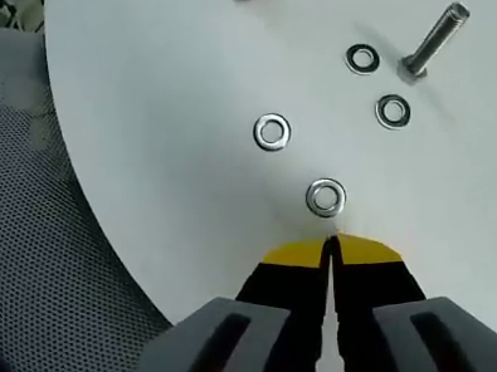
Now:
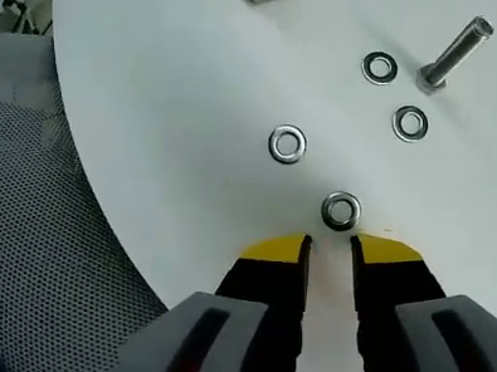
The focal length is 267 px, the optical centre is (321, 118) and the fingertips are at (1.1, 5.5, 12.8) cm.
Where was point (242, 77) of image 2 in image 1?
[228, 68]
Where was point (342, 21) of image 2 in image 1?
[326, 16]
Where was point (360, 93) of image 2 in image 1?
[343, 84]
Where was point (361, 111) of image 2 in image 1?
[344, 101]
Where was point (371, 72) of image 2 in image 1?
[354, 63]
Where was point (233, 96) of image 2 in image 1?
[219, 86]
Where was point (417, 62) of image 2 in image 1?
[398, 53]
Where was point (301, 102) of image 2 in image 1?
[286, 94]
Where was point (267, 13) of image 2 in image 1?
[254, 8]
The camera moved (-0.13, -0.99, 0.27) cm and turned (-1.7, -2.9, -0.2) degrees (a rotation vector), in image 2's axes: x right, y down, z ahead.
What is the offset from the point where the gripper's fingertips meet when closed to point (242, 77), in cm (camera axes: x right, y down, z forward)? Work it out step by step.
In image 1: (228, 68)
Lens distortion: small
Without the rotation = (228, 68) rotated by (1.7, 2.9, 0.2) degrees = (243, 60)
Disparity in y = 60 - 77 = -17 px
Pixels from centre = 60 - 118 = -58 px
Depth = (focal length * move down - pixels from centre * move ahead) / disparity = (267 * (-0.99) - (-58) * 0.27) / (-17) = (-264.33 - (-15.66)) / (-17) = -248.67 / (-17) = 14.6 cm
Right of the camera: about -4.5 cm
Down from the camera: about -2.4 cm
From the fingertips = (right, down, depth) - fingertips = (-4.5, -2.4, 14.6) - (1.1, 5.5, 12.8) = (-5.6, -7.9, 1.8) cm
Would the fingertips close on that exact spot? no
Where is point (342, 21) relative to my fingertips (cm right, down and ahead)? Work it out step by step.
In image 1: (326, 16)
Lens distortion: too large to triangulate
Estimated depth: about 14.5 cm
Right of the camera: about 1.2 cm
Down from the camera: about -5.6 cm
From the fingertips = (right, down, depth) - fingertips = (1.2, -5.6, 14.5) - (1.1, 5.5, 12.8) = (0.1, -11.1, 1.7) cm
Would the fingertips close on that exact spot? no
